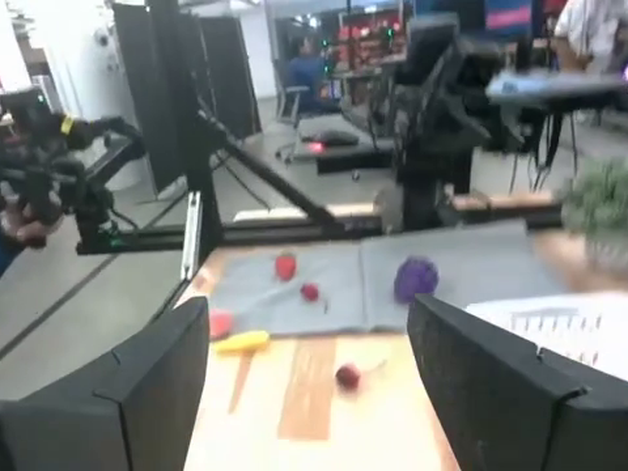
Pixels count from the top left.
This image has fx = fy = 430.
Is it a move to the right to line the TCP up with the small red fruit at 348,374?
Yes.
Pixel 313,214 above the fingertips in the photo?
Yes.
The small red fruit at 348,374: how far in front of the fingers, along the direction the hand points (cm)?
23.8
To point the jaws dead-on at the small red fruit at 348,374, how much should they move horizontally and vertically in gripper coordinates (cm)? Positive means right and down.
[6.5, 20.9]
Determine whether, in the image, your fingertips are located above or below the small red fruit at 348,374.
Above.
